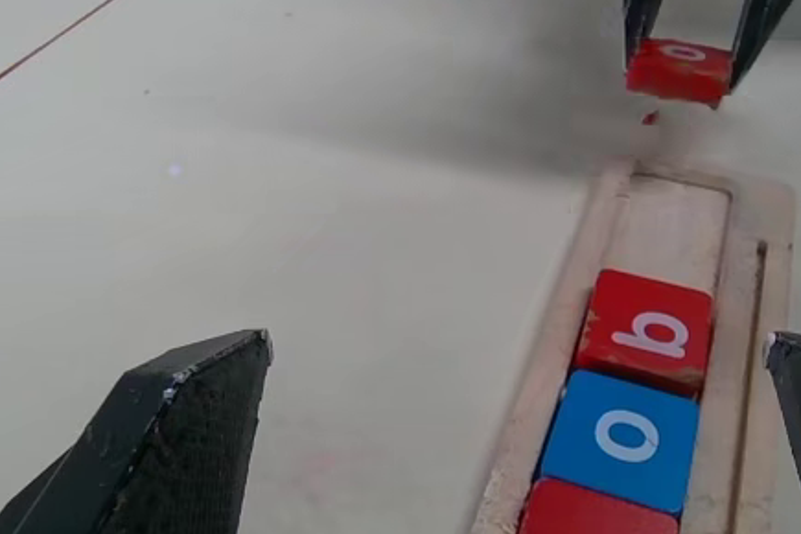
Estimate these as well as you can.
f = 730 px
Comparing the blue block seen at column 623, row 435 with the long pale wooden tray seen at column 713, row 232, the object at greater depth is the long pale wooden tray.
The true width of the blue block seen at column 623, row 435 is 3.1 cm.
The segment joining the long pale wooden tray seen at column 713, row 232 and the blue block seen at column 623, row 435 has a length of 8.8 cm.
